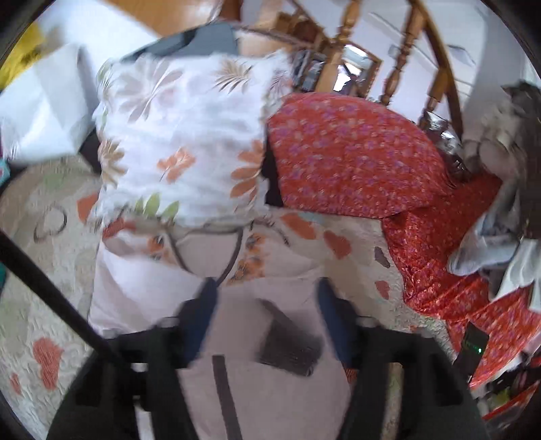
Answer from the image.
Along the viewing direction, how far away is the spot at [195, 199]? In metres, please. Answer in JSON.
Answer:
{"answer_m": 0.41}
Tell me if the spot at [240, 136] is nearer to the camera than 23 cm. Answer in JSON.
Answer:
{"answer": false}
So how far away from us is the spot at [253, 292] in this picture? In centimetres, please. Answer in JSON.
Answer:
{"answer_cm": 36}
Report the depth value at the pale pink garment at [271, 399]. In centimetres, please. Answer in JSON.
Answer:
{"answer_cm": 23}
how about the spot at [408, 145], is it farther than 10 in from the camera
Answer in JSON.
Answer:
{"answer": true}
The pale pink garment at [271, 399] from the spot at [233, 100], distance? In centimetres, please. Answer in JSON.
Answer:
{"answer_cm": 52}
